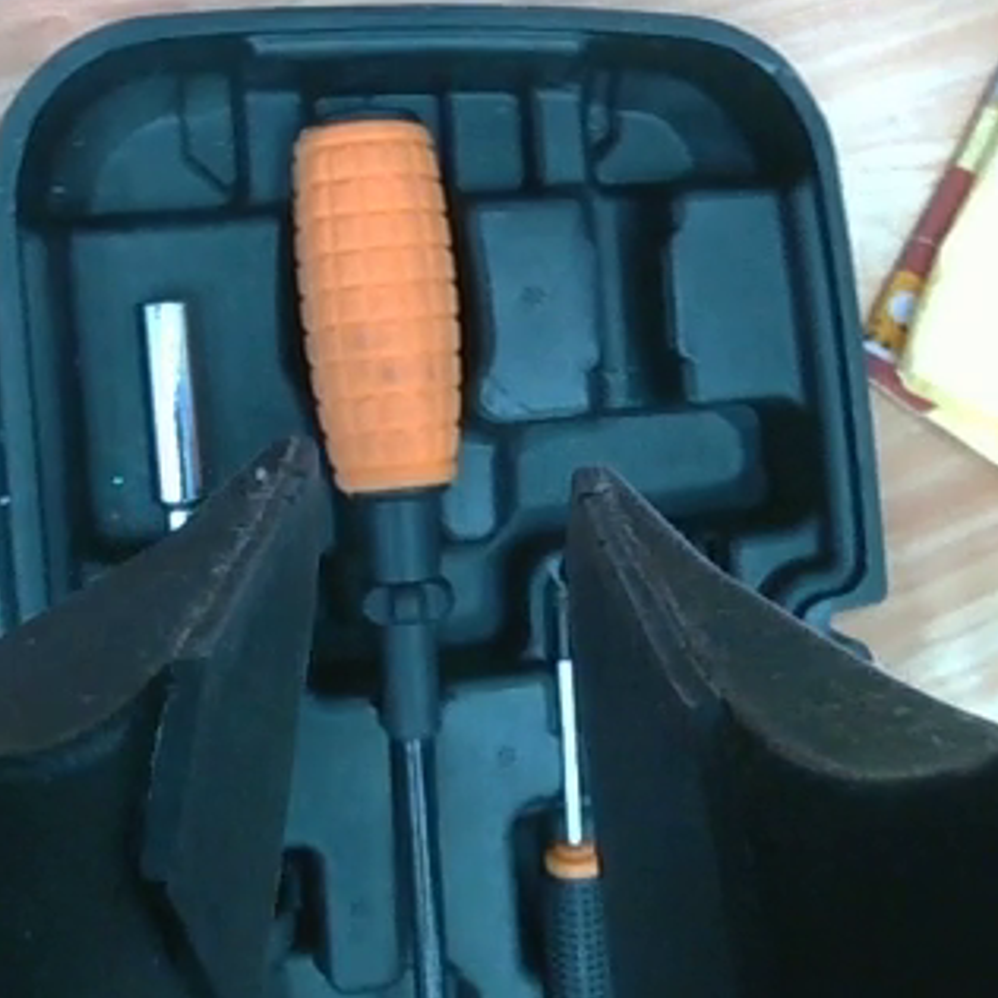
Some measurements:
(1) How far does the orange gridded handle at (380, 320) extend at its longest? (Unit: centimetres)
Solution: 6.1 centimetres.
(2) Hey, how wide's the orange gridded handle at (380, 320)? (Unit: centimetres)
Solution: 2.6 centimetres.
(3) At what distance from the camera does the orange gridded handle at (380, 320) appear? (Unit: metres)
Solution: 0.203 metres.
